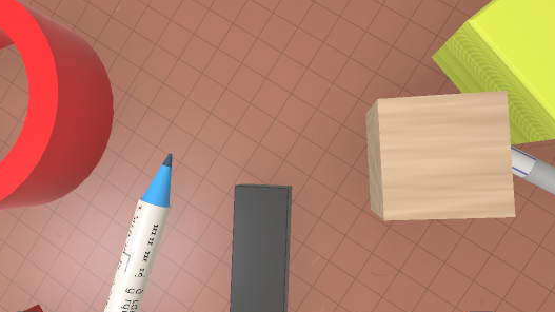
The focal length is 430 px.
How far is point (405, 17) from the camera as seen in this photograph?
20.9 centimetres

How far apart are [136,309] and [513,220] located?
182 mm

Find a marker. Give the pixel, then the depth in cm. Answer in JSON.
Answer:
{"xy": [137, 260], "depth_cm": 20.3}

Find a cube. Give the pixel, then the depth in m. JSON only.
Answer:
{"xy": [440, 157], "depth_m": 0.161}

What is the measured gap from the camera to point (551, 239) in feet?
0.66

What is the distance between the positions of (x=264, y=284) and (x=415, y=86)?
11.5 centimetres

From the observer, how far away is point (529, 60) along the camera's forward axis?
152mm

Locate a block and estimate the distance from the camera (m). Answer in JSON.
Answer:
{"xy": [260, 260], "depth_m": 0.190}

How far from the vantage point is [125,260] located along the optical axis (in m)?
0.20

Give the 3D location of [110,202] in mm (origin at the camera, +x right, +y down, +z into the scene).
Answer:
(-87, 24, 222)

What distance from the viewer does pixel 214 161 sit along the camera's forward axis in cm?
21.7

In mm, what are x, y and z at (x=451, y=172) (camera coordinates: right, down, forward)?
(64, 6, 161)

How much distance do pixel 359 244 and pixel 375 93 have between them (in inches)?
2.86

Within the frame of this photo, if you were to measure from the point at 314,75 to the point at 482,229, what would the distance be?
10.6 cm

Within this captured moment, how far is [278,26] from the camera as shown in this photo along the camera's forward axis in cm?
21.6

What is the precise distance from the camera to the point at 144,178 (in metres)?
0.22

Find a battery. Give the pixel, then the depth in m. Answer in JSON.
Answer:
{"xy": [550, 178], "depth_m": 0.191}

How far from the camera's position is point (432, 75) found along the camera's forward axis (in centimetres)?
20.7
